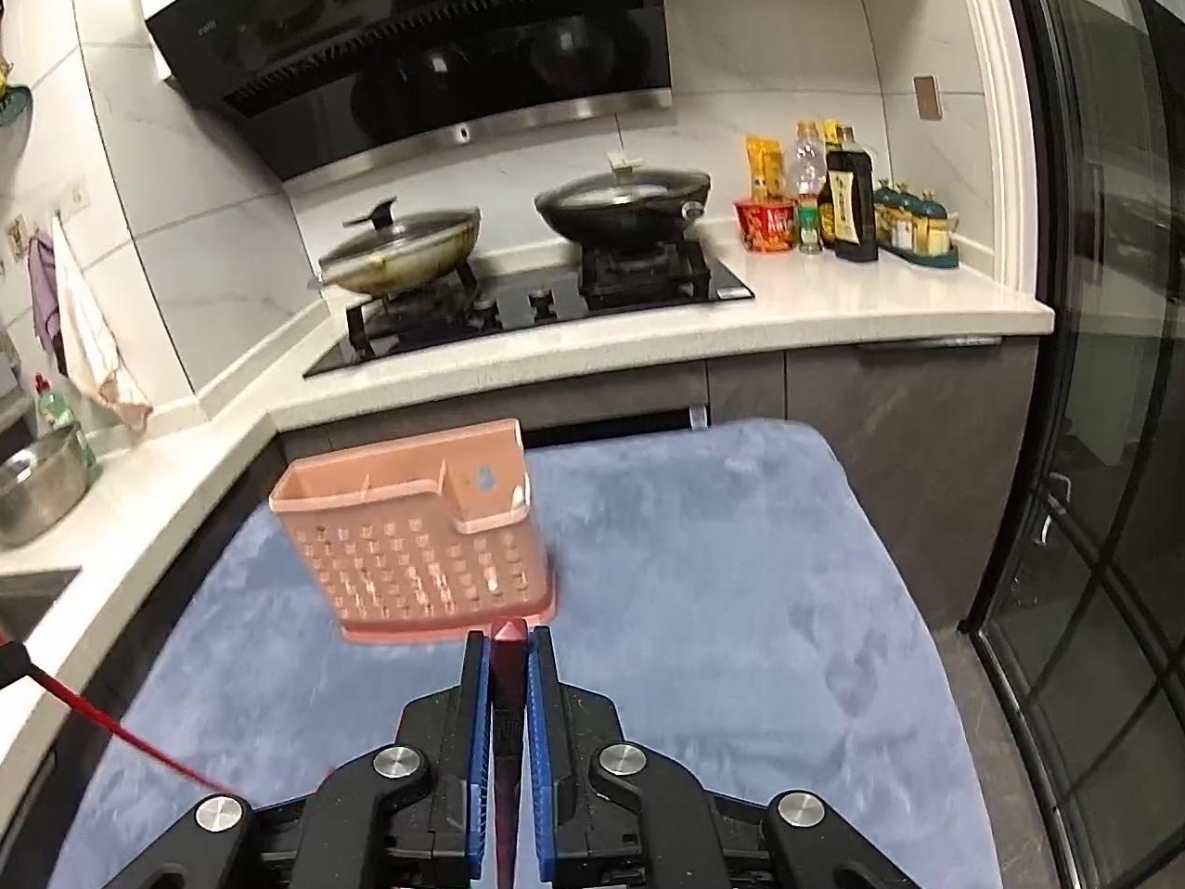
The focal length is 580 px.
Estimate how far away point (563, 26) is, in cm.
78.9
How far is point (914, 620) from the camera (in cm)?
34.5
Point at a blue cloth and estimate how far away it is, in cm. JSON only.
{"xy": [692, 626], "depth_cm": 40.4}
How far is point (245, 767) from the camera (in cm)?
38.3
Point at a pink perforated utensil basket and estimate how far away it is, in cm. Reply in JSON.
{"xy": [413, 553], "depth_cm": 40.5}
